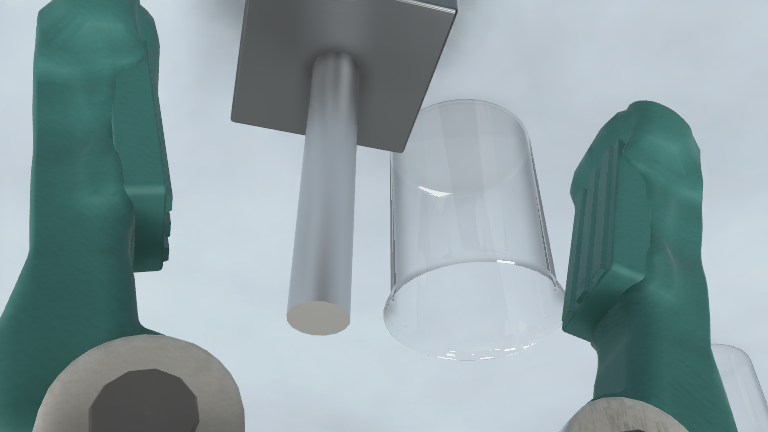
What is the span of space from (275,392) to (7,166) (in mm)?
363

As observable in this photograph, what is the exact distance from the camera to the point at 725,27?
0.402 m

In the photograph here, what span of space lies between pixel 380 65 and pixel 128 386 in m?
0.279

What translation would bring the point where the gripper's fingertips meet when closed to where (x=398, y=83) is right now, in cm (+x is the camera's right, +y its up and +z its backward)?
(0.7, 4.2, -21.7)

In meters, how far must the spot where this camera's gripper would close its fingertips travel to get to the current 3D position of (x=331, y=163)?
0.158

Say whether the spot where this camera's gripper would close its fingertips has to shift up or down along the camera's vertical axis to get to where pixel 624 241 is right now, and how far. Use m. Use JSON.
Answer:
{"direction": "down", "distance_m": 0.024}

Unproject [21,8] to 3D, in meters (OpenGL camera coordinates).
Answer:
(-0.199, 0.114, -0.394)

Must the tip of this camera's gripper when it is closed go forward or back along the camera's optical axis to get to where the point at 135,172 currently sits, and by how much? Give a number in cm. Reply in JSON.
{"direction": "back", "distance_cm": 3.7}

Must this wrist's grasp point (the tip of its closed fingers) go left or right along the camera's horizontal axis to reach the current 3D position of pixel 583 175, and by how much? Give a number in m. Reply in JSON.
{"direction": "right", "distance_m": 0.035}

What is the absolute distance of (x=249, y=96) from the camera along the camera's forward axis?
0.344 m

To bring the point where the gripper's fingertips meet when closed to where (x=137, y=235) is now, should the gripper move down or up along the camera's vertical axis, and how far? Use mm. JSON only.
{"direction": "down", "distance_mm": 23}

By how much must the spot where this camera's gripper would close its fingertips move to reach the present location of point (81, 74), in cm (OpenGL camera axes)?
(-4.0, -0.2, 2.8)

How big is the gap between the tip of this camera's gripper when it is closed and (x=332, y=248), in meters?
0.136

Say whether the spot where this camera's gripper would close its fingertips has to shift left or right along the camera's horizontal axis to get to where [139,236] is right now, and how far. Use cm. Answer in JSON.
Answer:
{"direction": "left", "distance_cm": 3.0}

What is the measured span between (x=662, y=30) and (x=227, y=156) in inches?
11.04

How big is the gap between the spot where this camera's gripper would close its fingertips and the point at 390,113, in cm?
23.3

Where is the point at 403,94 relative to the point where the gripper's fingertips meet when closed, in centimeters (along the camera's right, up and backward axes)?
(0.9, 3.8, -22.2)

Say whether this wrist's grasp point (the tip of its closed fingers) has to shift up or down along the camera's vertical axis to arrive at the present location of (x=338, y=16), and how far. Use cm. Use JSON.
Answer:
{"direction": "up", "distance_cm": 6.6}

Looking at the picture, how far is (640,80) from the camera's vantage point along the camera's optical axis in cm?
43.1

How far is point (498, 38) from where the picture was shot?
40.8 cm
